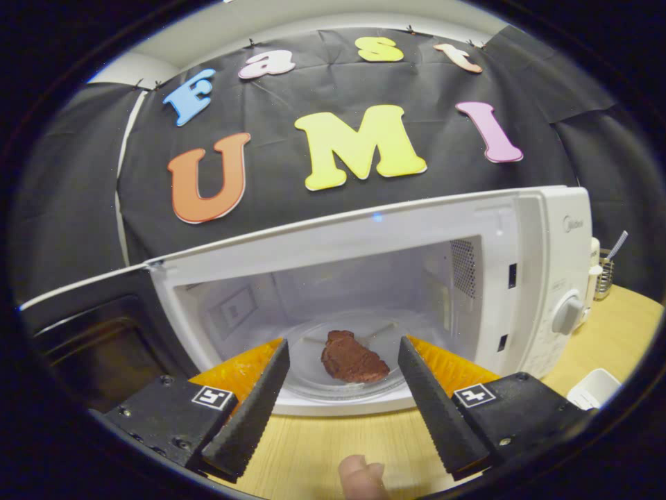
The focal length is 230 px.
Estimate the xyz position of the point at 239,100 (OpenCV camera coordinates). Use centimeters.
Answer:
(-33.3, -60.8, 56.6)

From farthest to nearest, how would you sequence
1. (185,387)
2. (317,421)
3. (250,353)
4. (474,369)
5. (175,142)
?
(175,142)
(317,421)
(250,353)
(474,369)
(185,387)

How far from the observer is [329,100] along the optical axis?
583 millimetres

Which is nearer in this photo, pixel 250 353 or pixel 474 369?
pixel 474 369

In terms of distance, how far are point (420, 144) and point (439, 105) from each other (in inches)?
8.92

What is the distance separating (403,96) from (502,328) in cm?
79.7

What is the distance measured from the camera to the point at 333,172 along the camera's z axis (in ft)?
1.950

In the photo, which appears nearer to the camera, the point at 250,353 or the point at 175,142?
the point at 250,353

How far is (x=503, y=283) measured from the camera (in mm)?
141

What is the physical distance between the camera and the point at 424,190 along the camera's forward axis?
57.2cm

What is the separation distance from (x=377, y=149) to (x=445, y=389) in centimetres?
65.5

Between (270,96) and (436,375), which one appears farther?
(270,96)

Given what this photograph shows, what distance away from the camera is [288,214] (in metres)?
0.606

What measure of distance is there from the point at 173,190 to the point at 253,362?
2.316 feet

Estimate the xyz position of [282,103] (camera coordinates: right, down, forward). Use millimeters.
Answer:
(-174, -568, 586)

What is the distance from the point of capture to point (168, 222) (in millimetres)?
553

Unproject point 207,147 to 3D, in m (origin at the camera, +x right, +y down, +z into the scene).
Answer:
(-0.406, -0.379, 0.566)

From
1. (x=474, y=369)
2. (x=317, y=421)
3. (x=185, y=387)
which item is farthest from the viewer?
(x=317, y=421)

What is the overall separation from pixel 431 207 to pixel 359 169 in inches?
19.88

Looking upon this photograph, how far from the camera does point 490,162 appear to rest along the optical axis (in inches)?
20.93

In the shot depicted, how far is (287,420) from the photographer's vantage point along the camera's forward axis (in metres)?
0.189

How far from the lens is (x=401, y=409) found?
181 millimetres

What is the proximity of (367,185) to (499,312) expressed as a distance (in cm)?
52.2
